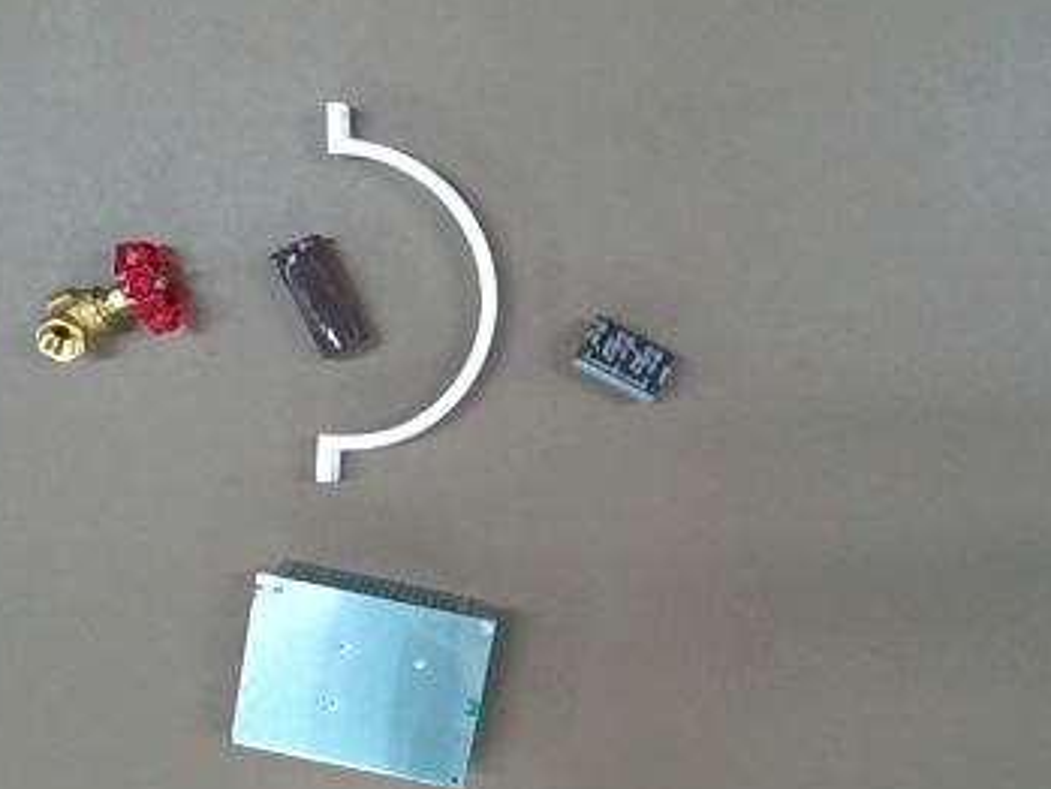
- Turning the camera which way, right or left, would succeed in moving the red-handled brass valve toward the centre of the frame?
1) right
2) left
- 2
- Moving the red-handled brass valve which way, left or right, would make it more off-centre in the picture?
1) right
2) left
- 2
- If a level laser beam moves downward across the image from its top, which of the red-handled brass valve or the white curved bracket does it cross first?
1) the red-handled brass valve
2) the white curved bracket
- 2
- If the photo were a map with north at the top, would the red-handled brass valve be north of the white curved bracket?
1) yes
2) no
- 2
